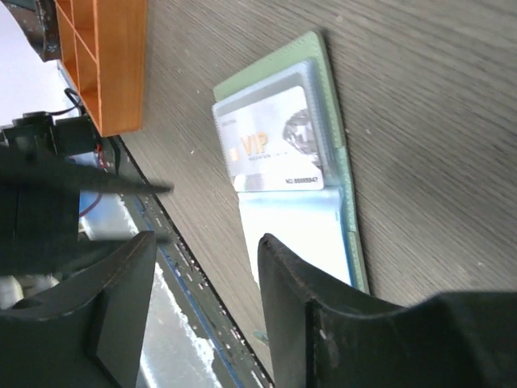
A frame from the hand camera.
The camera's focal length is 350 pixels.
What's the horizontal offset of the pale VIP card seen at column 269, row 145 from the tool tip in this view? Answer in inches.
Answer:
Roughly 1.5 inches right.
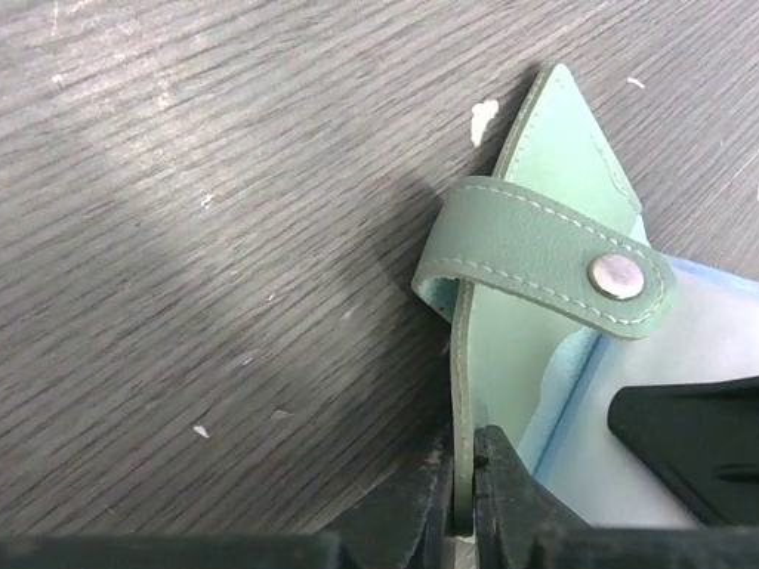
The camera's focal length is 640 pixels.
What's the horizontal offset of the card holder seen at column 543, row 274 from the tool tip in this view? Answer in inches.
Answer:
Roughly 0.6 inches right.
